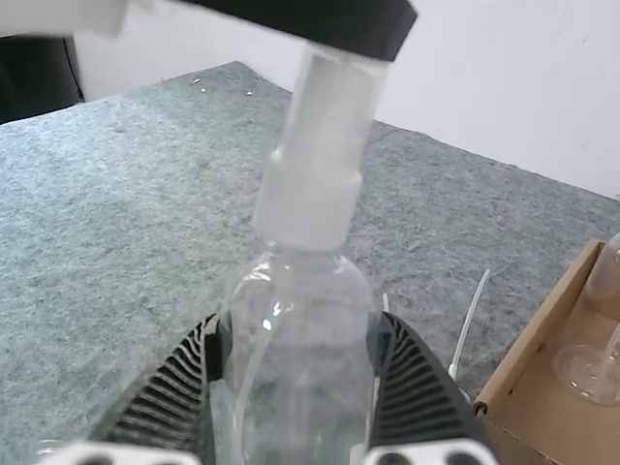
**Question:** Quick one: the spot at pixel (445, 411) or the spot at pixel (276, 396), which is farther out from the camera?
**Answer:** The spot at pixel (276, 396).

**Question:** Quick one: the spot at pixel (214, 348) or the spot at pixel (136, 389), which is farther out from the camera?
**Answer:** The spot at pixel (214, 348).

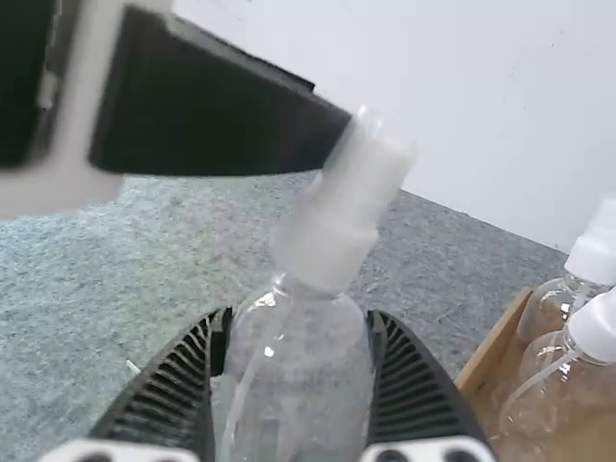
**Question:** Quick one: the spot at pixel (321, 343) or the spot at pixel (99, 383), which is farther out from the camera?
**Answer:** The spot at pixel (99, 383).

**Question:** Quick one: the spot at pixel (584, 47) or the spot at pixel (462, 421), which is farther out from the camera?
**Answer:** The spot at pixel (584, 47).

